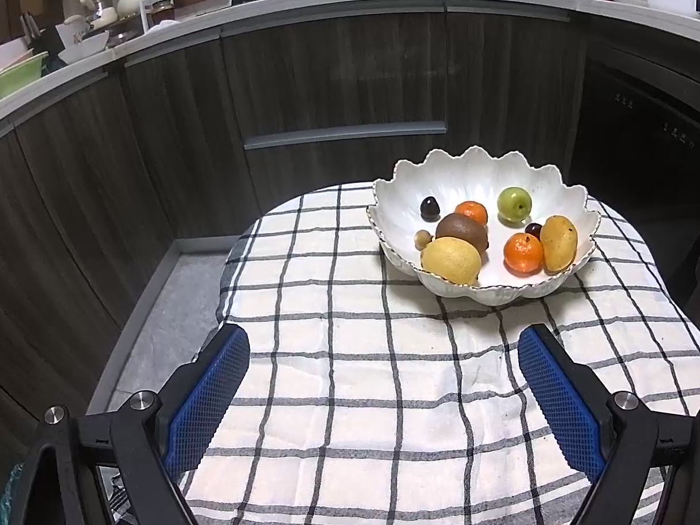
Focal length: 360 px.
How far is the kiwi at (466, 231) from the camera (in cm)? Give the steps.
Actual size ≈ 5.9 cm
Edges: (439, 222), (487, 239)
Size in the image = sqrt((487 - 439)^2 + (239 - 222)^2) = 51 px
Depth = focal length * actual size / size in the image = 360 * 5.9 / 51 = 41.6 cm
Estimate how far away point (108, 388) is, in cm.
69.8
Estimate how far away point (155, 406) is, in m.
0.064
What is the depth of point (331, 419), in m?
0.277
